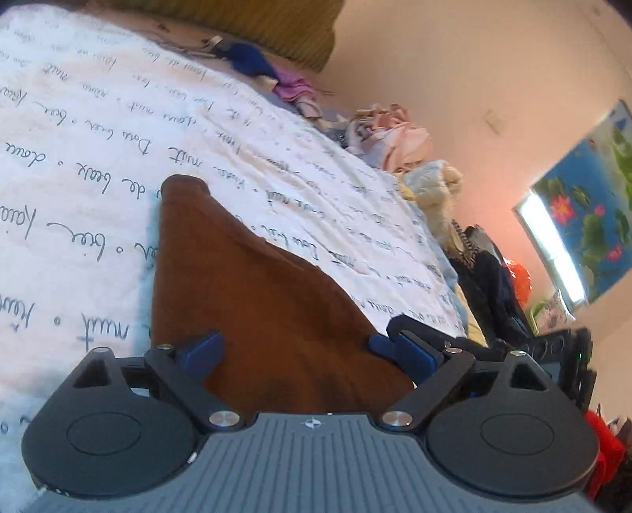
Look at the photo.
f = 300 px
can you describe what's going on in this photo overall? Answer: a dark two-fingered gripper is facing a piece of brown fabric lying on a bed with a white sheet covered in printed cursive words. piles of clothes and cloth sit along the far side of the bed. a colorful floral picture or panel is on the pale wall to the right, next to a bright glowing area.
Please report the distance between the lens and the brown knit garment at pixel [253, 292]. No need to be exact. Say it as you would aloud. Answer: two hundred nineteen millimetres
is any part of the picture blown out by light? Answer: yeah, the bright strip beside the floral picture on the right is washed out to white.
